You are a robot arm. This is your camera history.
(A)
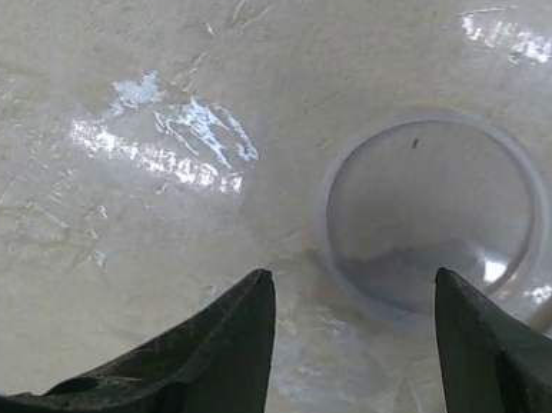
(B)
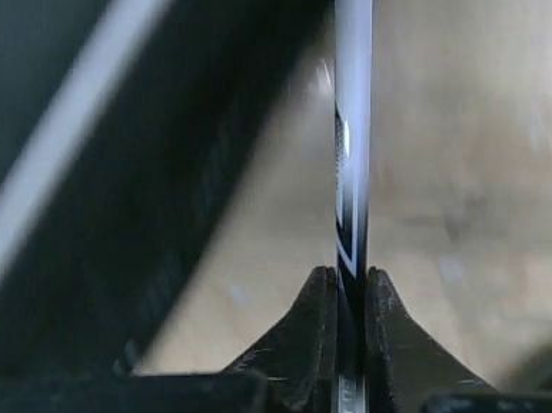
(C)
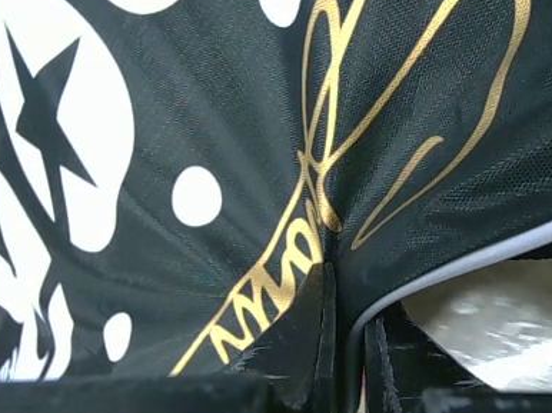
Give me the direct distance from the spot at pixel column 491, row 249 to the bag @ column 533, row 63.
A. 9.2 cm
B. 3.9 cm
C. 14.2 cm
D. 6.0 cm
B. 3.9 cm
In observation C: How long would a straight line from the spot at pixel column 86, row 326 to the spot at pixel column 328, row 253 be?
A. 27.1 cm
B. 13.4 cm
B. 13.4 cm
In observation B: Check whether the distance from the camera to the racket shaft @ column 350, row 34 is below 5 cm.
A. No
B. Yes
A. No
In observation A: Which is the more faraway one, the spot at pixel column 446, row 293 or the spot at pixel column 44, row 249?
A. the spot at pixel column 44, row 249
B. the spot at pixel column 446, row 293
A. the spot at pixel column 44, row 249
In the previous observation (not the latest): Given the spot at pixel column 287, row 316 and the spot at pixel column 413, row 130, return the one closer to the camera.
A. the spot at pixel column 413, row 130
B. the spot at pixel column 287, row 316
B. the spot at pixel column 287, row 316
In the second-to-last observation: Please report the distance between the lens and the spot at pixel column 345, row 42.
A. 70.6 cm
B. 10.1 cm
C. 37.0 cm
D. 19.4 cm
B. 10.1 cm
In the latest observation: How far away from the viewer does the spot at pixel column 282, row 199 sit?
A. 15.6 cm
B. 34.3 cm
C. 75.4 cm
A. 15.6 cm
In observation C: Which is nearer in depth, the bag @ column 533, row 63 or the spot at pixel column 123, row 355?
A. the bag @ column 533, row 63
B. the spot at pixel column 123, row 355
A. the bag @ column 533, row 63
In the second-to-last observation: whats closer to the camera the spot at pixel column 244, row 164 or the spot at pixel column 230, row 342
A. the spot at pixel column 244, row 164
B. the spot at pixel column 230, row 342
A. the spot at pixel column 244, row 164
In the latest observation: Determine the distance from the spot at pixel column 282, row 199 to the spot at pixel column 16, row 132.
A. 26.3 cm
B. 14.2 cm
B. 14.2 cm
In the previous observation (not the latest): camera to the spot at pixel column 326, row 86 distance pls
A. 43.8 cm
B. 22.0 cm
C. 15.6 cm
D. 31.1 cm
C. 15.6 cm
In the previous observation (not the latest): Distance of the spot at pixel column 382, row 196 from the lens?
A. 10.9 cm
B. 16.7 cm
B. 16.7 cm
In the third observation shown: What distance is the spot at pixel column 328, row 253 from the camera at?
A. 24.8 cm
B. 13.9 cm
B. 13.9 cm
